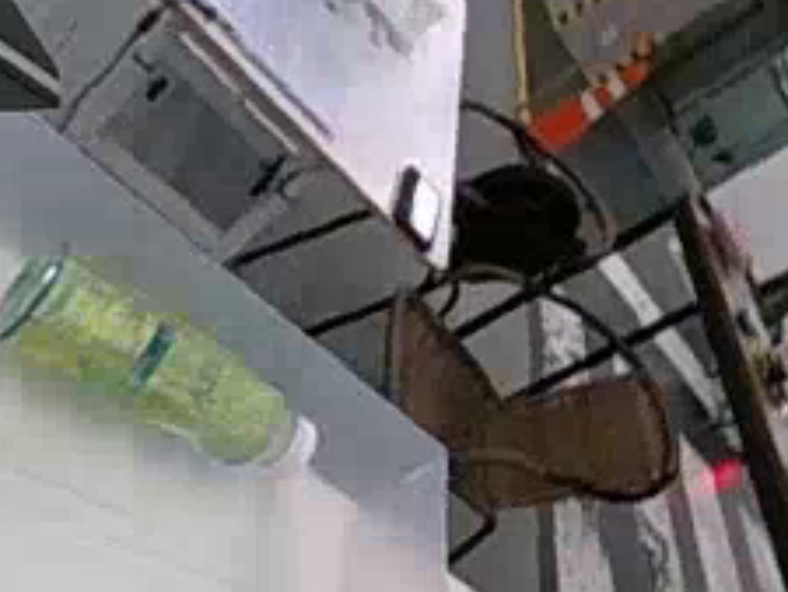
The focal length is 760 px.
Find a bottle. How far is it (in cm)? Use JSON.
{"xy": [75, 324], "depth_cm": 35.5}
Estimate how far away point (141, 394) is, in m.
0.386
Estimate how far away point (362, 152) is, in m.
1.081
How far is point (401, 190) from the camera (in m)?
1.110
